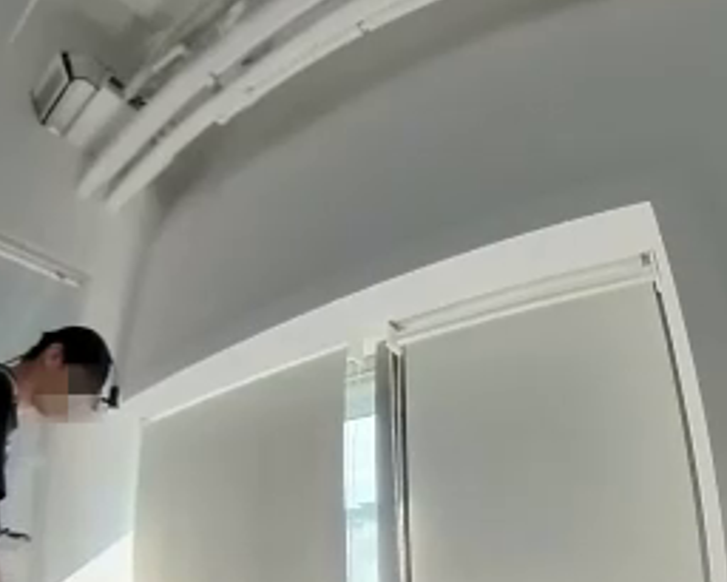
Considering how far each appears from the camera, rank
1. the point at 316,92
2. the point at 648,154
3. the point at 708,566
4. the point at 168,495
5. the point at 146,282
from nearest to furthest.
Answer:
the point at 708,566 → the point at 648,154 → the point at 168,495 → the point at 316,92 → the point at 146,282

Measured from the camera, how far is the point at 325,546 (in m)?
1.017

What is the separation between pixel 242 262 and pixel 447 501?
1.151 m

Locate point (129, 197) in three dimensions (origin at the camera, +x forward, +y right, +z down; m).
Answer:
(2.334, -1.215, -0.533)

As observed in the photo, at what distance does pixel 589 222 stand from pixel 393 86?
106.4 cm

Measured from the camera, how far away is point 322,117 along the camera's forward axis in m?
1.867

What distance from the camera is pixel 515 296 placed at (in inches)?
41.80

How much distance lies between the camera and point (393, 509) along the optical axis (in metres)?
0.991

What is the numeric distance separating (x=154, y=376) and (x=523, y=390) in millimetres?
1440

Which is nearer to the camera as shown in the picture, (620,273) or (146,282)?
(620,273)

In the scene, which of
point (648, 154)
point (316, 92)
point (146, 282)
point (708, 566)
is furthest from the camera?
point (146, 282)

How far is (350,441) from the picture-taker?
3.773ft

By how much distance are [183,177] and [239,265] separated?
1324 mm

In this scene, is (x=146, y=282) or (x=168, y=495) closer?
(x=168, y=495)

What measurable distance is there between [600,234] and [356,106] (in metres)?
1.160

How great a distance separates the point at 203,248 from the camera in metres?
1.980

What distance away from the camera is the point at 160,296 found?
6.833 feet

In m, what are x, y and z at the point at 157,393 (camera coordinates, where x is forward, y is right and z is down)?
(1.722, -0.844, 0.363)

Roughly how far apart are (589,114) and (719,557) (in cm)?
105.4

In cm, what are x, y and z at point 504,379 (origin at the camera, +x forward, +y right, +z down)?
(98.5, 33.3, 20.1)

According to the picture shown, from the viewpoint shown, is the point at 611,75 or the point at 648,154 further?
the point at 611,75

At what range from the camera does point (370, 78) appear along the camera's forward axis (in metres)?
1.812

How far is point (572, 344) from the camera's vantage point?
36.23 inches
